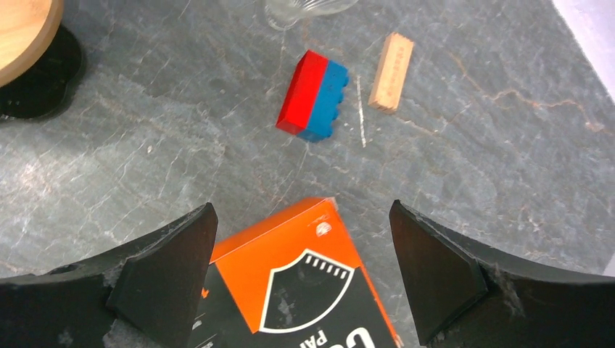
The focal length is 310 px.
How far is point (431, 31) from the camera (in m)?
0.333
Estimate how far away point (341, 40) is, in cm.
29.9
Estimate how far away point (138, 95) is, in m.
0.242
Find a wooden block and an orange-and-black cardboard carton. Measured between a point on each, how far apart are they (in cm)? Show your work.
Wooden block: at (394, 63), depth: about 29.9 cm
Orange-and-black cardboard carton: at (289, 293), depth: about 21.4 cm
Offset across the image: about 21.1 cm
Depth offset = 29.9 - 21.4 = 8.5 cm
Distance = sqrt(offset across the image^2 + depth offset^2) = sqrt(21.1^2 + 8.5^2) = 22.7 cm
